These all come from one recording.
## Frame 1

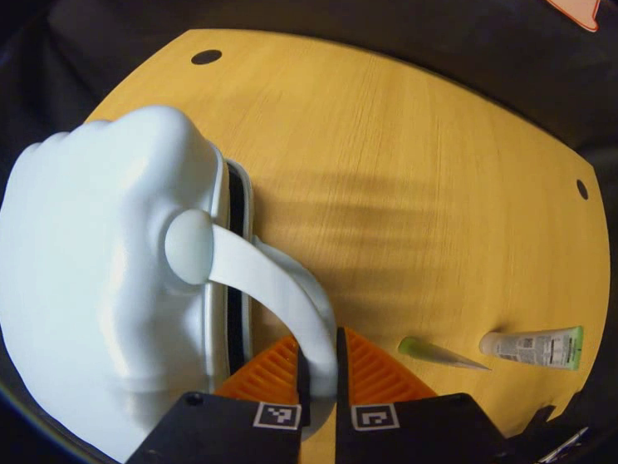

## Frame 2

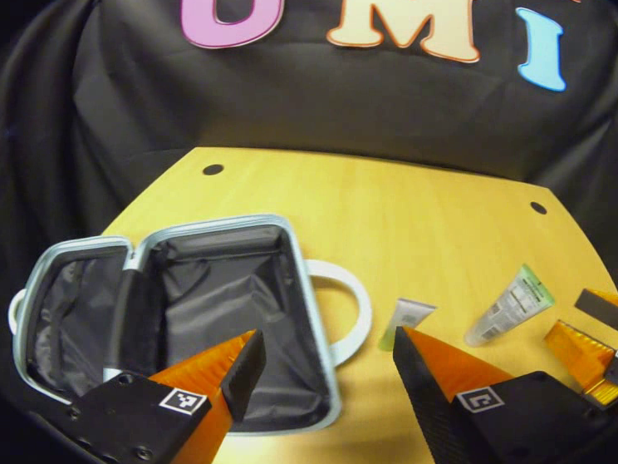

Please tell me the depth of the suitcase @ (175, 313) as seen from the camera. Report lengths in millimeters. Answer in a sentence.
The z-distance from the camera to the suitcase @ (175, 313) is 315 mm.
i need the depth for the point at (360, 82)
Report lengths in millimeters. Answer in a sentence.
The point at (360, 82) is at a depth of 500 mm.
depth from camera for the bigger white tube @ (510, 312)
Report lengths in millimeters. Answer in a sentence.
The camera depth at the bigger white tube @ (510, 312) is 215 mm.
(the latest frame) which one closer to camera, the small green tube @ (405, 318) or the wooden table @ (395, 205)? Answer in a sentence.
Of the small green tube @ (405, 318) and the wooden table @ (395, 205), the camera is closer to the small green tube.
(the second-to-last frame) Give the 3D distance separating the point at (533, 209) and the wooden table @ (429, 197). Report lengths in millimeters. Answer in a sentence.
The distance separating the point at (533, 209) and the wooden table @ (429, 197) is roughly 184 mm.
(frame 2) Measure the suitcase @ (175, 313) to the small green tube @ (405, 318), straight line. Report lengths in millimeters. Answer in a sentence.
The suitcase @ (175, 313) and the small green tube @ (405, 318) sit about 289 mm from each other.
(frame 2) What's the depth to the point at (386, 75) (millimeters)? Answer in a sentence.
From the lens, the point at (386, 75) is about 471 mm away.
